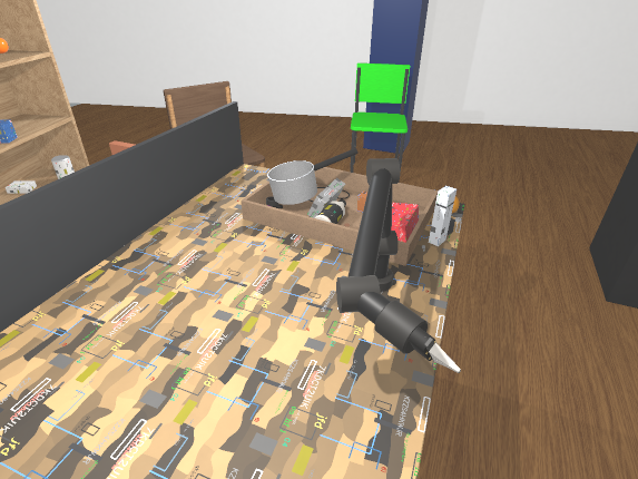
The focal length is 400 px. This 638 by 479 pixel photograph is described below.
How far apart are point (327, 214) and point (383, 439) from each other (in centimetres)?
73.1

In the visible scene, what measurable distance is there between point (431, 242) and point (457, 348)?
0.760m

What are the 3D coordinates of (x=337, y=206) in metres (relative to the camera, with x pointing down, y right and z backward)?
(-0.115, 0.067, -1.369)

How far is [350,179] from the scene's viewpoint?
1592mm

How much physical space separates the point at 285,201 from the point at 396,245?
0.518m

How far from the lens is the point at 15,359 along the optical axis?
0.910 metres

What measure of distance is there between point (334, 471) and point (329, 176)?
113.7 centimetres

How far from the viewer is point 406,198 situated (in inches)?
59.81

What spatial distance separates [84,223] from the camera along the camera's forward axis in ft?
3.676

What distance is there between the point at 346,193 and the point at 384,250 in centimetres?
60.0

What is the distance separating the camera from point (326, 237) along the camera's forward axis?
4.227ft

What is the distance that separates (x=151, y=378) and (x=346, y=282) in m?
0.488

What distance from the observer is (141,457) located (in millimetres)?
732

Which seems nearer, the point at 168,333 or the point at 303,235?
the point at 168,333

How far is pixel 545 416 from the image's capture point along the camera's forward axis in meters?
1.546

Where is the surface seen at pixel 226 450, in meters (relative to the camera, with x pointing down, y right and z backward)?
(0.386, -0.169, -0.742)

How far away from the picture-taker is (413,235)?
1206 mm

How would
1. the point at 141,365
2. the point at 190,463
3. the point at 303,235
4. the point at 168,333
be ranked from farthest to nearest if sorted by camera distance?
the point at 303,235 → the point at 168,333 → the point at 141,365 → the point at 190,463

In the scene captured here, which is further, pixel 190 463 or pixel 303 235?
pixel 303 235

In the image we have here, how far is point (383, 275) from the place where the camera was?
1.095 metres

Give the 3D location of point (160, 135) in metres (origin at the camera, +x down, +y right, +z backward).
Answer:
(-0.351, -0.529, -1.328)

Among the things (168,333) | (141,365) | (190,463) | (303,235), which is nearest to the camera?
(190,463)
